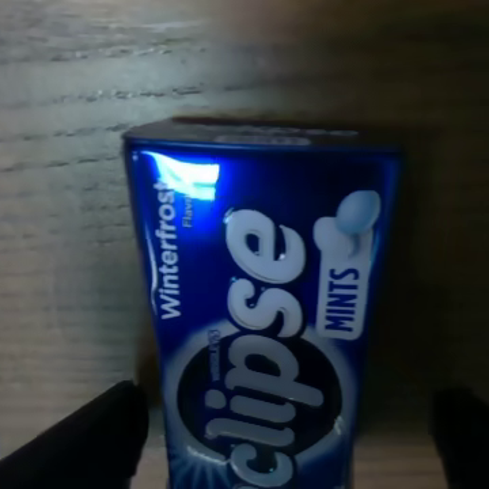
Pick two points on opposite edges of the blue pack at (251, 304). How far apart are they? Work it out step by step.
Real size ≈ 3.3 cm
Edges: (151, 304), (372, 304)
Size in the image = 372 - 151 = 221 px
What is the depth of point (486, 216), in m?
0.081
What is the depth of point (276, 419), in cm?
7.3
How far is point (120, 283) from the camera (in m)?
0.085
